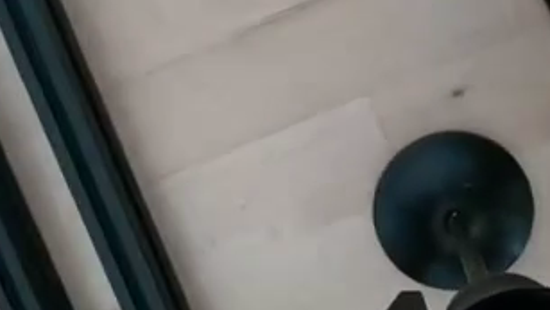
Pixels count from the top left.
Question: is the camera less than 20 centimeters away from the spot at 149,215
(yes/no)
Answer: No

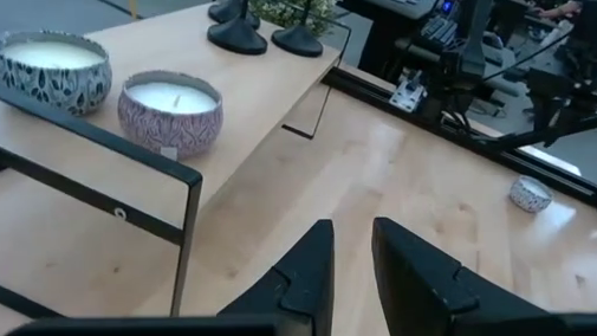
Question: is the camera less than 17 centimeters away from the spot at 25,116
(yes/no)
Answer: No

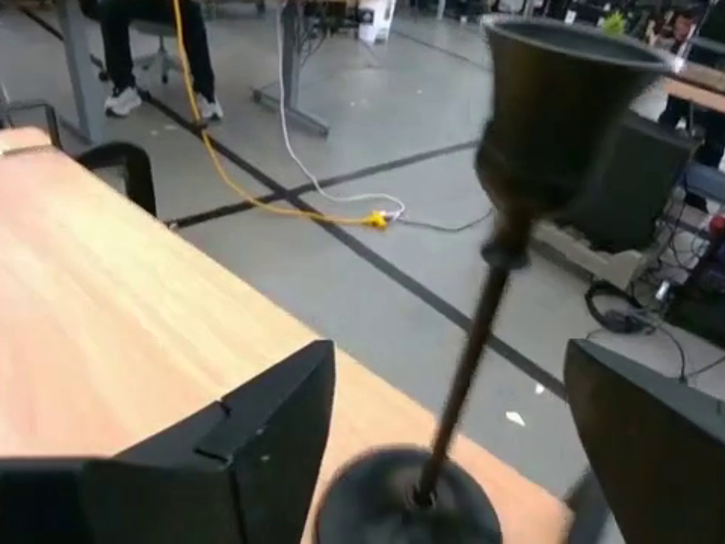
Question: is the camera less than 30 centimeters away from the spot at 422,454
(yes/no)
Answer: Yes

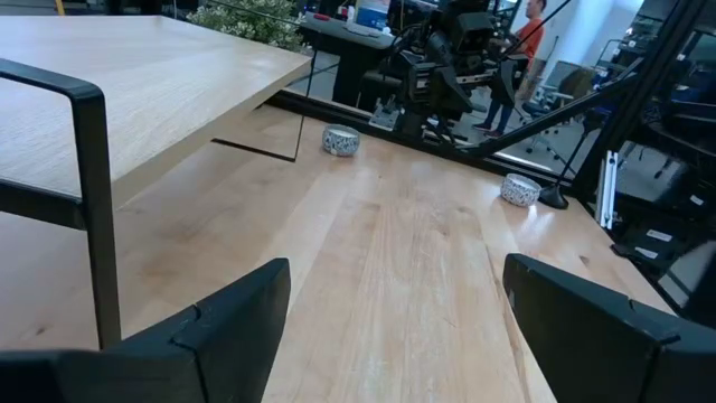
Question: is the camera less than 65 centimeters away from the spot at 115,41
(yes/no)
Answer: Yes

